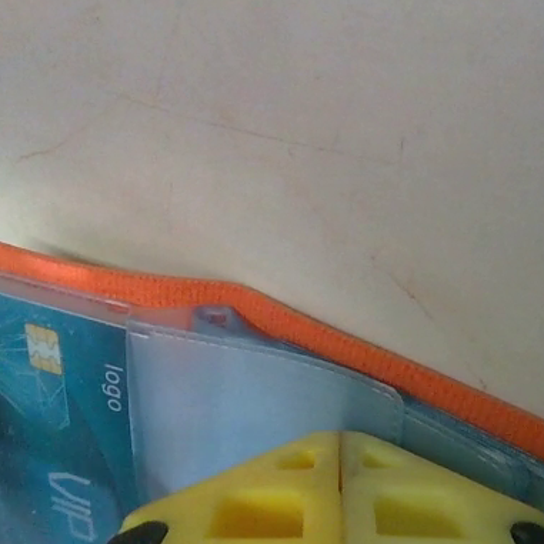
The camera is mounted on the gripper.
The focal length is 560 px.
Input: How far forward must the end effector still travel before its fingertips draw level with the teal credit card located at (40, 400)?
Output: Approximately 1.0 inches.
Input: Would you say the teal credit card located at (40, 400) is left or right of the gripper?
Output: Confirmed: left.
